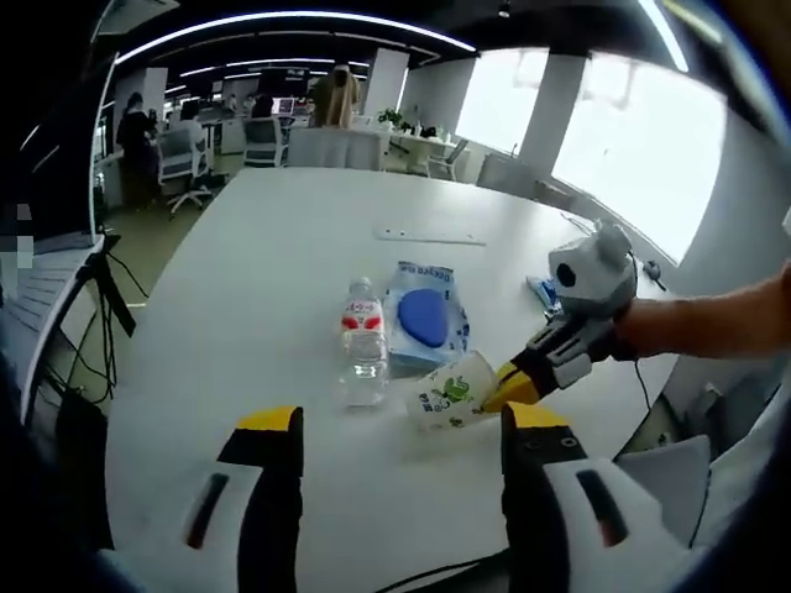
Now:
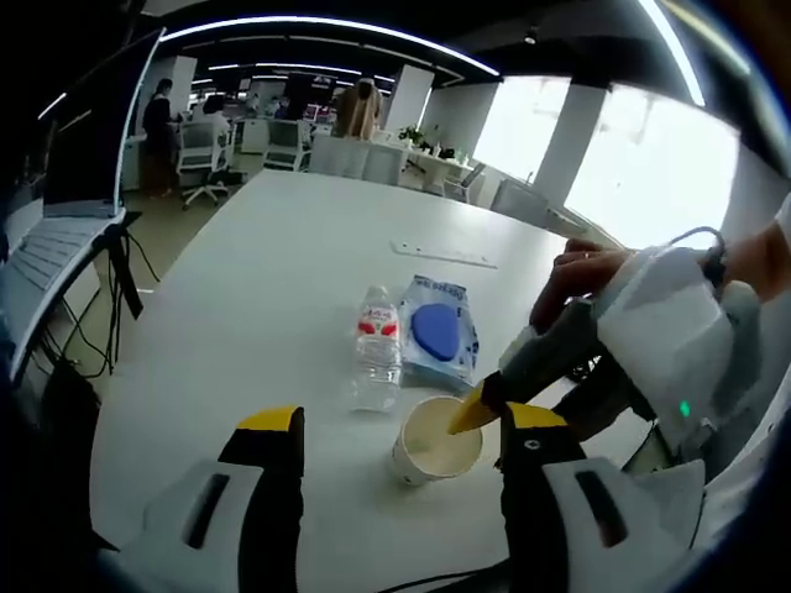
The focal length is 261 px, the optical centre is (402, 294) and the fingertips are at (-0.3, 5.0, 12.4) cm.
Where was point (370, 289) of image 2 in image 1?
[352, 282]
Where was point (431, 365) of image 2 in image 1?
[420, 353]
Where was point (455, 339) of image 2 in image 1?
[444, 323]
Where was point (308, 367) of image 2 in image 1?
[297, 368]
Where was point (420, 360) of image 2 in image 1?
[409, 349]
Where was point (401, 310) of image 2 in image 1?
[386, 300]
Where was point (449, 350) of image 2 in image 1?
[438, 336]
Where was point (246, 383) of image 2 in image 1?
[240, 389]
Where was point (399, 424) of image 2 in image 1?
[392, 417]
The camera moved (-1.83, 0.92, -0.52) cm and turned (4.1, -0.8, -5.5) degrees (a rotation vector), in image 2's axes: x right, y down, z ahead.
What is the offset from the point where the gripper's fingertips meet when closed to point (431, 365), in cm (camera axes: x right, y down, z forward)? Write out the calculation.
Same point in image 1: (420, 353)
Lens distortion: too large to triangulate
Estimated depth ≈ 33.1 cm
Right of the camera ≈ 3.8 cm
Down from the camera ≈ 9.3 cm
Offset = (right, down, depth) - fingertips = (3.8, 9.3, 33.1) - (-0.3, 5.0, 12.4) = (4.1, 4.3, 20.7) cm
Between the fingers? no
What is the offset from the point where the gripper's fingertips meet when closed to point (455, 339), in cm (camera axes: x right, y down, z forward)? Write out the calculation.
Same point in image 1: (444, 323)
Lens distortion: too large to triangulate
Estimated depth ≈ 37.9 cm
Right of the camera ≈ 7.9 cm
Down from the camera ≈ 6.7 cm
Offset = (right, down, depth) - fingertips = (7.9, 6.7, 37.9) - (-0.3, 5.0, 12.4) = (8.2, 1.7, 25.5) cm
Between the fingers? no
